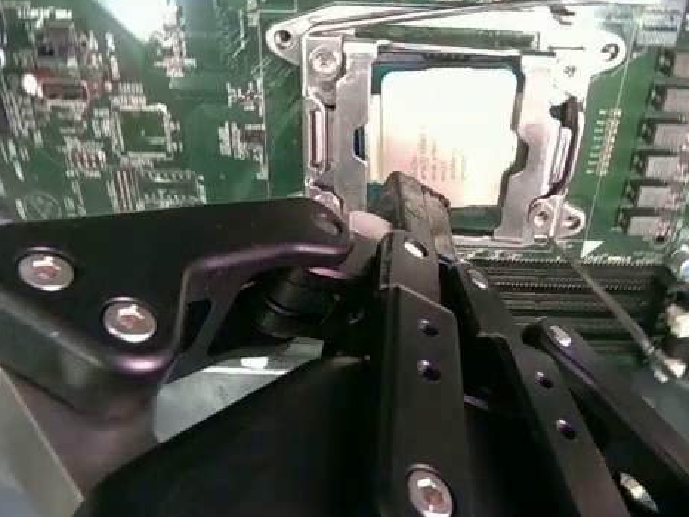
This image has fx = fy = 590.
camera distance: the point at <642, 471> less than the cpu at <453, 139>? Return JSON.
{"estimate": true}
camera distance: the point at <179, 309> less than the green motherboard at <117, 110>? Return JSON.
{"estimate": true}
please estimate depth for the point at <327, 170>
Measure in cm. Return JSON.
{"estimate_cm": 18.4}
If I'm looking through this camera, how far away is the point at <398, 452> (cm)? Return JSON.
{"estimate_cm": 6.9}
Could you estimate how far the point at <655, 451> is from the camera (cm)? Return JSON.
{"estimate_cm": 9.9}
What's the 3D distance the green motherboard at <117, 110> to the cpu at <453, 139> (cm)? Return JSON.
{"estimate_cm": 10.4}
